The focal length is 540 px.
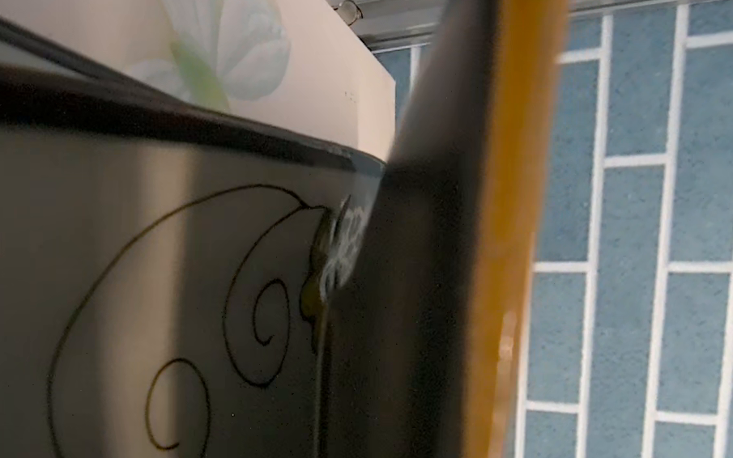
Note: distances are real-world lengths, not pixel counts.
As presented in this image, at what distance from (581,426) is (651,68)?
0.219 meters

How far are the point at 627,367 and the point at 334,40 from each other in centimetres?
26.7

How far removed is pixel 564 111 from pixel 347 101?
0.161 metres

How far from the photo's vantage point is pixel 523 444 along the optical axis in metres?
0.377

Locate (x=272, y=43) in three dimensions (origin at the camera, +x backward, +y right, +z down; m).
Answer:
(-0.221, -0.036, -0.062)

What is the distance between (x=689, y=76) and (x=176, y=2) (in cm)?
31.8

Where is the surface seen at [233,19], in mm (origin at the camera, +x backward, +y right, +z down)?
(-196, -45, -62)

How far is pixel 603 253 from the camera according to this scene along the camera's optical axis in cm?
37.0

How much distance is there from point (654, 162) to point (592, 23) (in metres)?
0.091

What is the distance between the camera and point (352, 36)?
0.311 m

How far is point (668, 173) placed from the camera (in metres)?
0.362

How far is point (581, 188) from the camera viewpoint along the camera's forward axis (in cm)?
37.6

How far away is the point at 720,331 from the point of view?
34.6cm

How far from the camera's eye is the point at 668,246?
35.9 cm

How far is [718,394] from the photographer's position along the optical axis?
1.128 ft

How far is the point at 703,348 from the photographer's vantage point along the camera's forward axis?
349mm

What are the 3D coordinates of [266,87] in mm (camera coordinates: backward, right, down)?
(-216, -38, -46)
